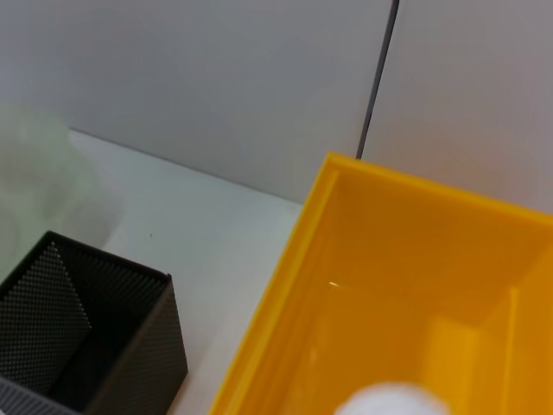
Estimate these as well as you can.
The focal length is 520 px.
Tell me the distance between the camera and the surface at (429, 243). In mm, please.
333mm
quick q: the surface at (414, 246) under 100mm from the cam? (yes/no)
no
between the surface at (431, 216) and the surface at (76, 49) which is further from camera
the surface at (76, 49)
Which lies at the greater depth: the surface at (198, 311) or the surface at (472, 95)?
the surface at (198, 311)
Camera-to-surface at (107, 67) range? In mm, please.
390mm
